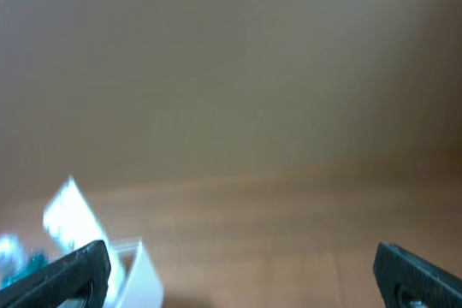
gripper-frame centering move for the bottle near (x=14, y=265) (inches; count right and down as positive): [-10.2, 6.6]
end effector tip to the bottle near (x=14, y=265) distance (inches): 13.5
